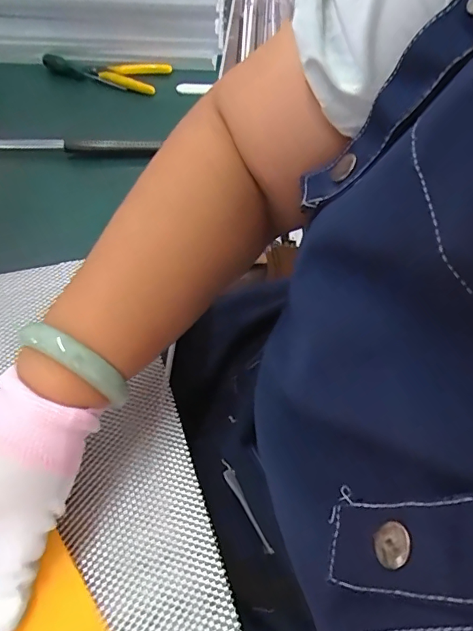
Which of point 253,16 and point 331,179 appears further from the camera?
point 253,16

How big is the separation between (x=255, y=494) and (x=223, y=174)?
8.15 inches

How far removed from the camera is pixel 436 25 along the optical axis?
18.3 cm

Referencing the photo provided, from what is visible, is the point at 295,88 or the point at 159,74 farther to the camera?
the point at 159,74

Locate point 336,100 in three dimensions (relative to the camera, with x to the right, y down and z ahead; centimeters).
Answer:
(4.9, -10.6, 23.3)

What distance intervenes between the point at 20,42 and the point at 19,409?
0.63 metres

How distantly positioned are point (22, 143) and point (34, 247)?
19.0cm

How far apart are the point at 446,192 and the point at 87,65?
691 mm

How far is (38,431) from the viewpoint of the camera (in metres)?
0.24

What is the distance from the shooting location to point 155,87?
0.66 meters

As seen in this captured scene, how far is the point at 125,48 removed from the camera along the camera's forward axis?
67.7 cm

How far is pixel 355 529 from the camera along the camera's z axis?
16.8cm

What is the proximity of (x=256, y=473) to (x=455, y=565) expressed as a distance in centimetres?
19.6

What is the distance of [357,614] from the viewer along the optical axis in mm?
157

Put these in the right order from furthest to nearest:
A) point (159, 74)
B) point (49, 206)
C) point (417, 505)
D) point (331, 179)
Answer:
point (159, 74), point (49, 206), point (331, 179), point (417, 505)

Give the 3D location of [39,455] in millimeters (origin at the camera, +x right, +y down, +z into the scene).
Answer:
(-98, 70, 236)

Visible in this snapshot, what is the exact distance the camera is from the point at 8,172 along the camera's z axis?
554mm

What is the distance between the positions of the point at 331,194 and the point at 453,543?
0.15 m

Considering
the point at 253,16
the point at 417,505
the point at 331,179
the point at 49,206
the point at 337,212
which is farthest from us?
the point at 253,16

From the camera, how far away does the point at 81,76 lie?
26.39 inches

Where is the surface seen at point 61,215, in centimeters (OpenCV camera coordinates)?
(-23.2, -13.2, 62.8)

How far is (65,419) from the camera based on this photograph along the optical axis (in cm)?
24.6

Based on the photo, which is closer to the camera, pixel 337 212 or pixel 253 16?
pixel 337 212
